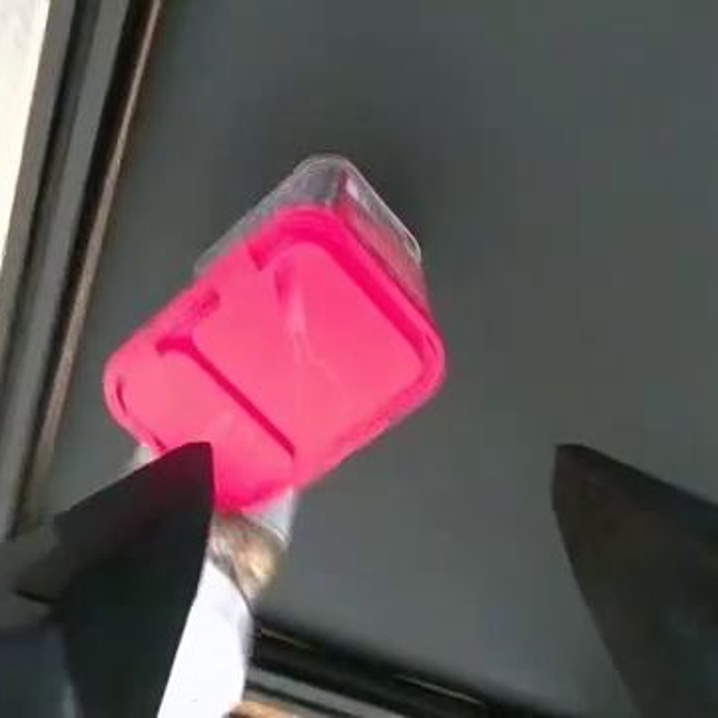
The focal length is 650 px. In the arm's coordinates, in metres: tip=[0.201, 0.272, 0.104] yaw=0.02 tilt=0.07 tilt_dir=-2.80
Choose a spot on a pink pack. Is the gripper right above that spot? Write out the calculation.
Pink pack: pixel (276, 359)
Going straight down, the gripper lands at: (388, 412)
Offset right in the image ≈ -0.023 m
Offset up in the image ≈ 0.011 m
Image right, in the arm's axes = (cos(yaw), sin(yaw)) = (cos(0.02), sin(0.02)) = (1.000, 0.020)
Image up, in the arm's axes = (-sin(yaw), cos(yaw)) = (-0.020, 1.000)
Move = offset right × image right + offset up × image up = -0.023 × (1.000, 0.020) + 0.011 × (-0.020, 1.000) = (-0.023, 0.011) m
Goal = tip + move = (0.201, 0.272) + (-0.023, 0.011) = (0.178, 0.283) m
Distance to move = √((-0.023)² + 0.011²) = 0.025 m
Lined up (within 0.02 m)? 0.025 ≥ 0.02, so no
